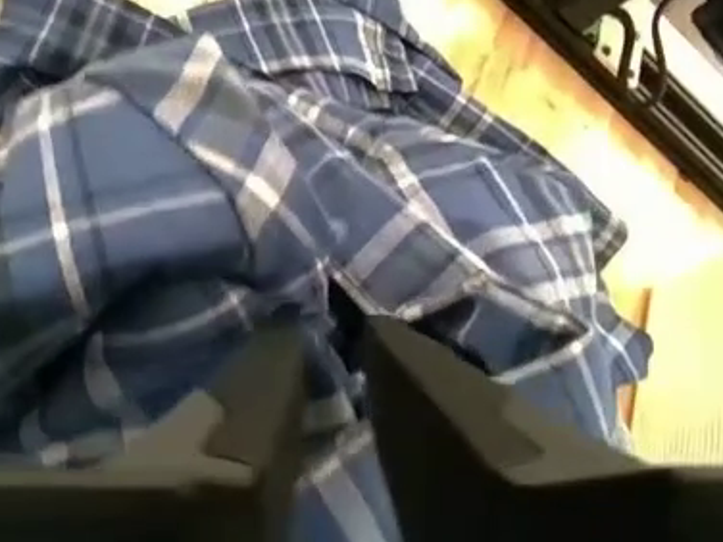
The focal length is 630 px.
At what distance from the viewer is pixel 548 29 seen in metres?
0.535

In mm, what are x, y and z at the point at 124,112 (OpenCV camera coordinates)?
(-43, -29, 109)

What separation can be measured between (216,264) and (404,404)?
1.54 inches

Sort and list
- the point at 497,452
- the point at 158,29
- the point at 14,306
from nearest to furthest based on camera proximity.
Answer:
the point at 497,452, the point at 14,306, the point at 158,29

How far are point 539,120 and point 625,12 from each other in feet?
0.519

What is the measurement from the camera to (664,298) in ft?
1.609

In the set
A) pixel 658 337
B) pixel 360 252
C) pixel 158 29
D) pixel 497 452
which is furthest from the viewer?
pixel 658 337

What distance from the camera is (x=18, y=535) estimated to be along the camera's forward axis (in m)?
0.034

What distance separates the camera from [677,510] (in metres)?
0.040

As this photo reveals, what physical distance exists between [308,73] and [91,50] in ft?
0.326

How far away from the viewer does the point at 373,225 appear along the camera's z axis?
0.131m

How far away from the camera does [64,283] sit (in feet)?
0.312

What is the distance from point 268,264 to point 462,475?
0.050 meters

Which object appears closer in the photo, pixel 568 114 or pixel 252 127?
pixel 252 127

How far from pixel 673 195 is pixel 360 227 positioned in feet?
1.747

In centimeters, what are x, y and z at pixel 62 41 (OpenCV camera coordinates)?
(-11.5, -8.9, 22.4)

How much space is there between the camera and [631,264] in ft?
1.684

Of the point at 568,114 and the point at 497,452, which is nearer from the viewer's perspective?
the point at 497,452

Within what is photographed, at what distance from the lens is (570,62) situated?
0.554 meters

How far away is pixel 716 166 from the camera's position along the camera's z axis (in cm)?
61.7

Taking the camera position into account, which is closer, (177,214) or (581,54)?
(177,214)

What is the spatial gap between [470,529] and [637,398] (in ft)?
1.404

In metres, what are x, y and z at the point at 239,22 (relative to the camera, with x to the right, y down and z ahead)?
(-0.055, -0.113, 0.275)
